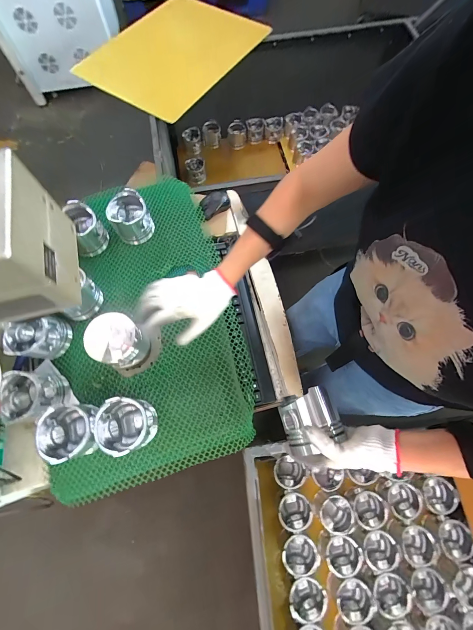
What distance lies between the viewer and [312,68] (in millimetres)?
1159

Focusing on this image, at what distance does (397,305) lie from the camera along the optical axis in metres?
0.29

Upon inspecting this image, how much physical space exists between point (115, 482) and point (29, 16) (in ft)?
8.09

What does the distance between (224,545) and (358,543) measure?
809 millimetres

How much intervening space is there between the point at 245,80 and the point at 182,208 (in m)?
0.78

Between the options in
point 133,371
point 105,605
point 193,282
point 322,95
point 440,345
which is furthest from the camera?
point 322,95

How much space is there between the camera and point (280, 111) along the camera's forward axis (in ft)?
4.26

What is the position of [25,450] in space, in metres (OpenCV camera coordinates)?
(-0.439, 0.282, 0.581)

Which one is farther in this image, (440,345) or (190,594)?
(190,594)

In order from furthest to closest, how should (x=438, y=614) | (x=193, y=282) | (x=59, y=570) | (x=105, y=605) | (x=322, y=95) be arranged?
(x=59, y=570), (x=322, y=95), (x=105, y=605), (x=438, y=614), (x=193, y=282)

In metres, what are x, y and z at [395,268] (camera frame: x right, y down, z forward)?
(0.161, -0.048, 0.284)

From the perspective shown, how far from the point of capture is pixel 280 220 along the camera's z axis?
43.7 cm

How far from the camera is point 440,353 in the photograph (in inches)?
10.19

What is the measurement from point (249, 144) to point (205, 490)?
175.8 cm

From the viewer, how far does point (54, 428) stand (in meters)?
0.50

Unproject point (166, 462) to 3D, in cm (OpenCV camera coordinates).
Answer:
(-13.3, 27.8, 52.7)

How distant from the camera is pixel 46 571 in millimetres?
1480

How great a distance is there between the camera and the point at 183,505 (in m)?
1.36

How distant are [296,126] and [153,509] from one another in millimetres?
1948

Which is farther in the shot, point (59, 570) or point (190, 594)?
point (59, 570)

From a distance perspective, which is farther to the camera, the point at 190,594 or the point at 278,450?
the point at 190,594

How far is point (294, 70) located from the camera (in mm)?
1145

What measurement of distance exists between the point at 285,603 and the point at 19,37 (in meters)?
2.96
